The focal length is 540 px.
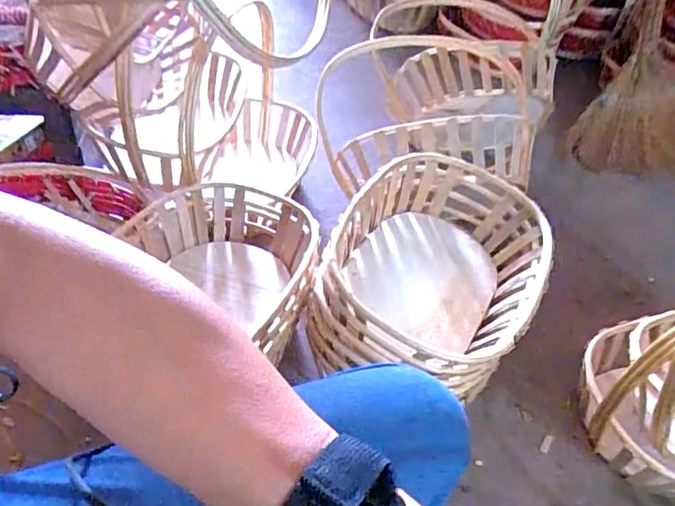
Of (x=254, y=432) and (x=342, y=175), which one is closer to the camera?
(x=254, y=432)

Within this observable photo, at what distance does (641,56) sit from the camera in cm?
162.8

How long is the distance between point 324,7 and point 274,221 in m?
0.372

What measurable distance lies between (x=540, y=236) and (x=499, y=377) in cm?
24.2

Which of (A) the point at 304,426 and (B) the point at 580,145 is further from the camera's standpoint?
(B) the point at 580,145

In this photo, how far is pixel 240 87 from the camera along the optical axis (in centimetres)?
118.5

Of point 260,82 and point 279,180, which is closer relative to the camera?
point 260,82

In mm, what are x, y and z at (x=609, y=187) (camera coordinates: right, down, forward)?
(680, -160, 1457)

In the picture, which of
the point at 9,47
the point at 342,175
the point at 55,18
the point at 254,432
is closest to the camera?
the point at 254,432

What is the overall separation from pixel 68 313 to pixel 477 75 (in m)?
1.440

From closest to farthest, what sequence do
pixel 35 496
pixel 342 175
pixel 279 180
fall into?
pixel 35 496
pixel 342 175
pixel 279 180

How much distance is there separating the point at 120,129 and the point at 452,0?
1.081 meters

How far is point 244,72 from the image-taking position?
3.787ft

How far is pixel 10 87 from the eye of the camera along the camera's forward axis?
37.06 inches

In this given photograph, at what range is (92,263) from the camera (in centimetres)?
21.3

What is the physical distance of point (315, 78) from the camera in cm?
171.8

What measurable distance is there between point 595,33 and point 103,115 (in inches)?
61.71

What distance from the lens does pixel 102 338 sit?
0.204 metres

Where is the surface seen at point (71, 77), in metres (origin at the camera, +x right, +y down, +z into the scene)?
(-0.424, -0.278, 0.856)

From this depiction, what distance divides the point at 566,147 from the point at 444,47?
19.25 inches

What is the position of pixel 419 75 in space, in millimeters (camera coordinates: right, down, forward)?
(186, -412, 1337)

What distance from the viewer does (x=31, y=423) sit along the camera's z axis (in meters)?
0.793

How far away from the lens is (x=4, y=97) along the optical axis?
947 mm
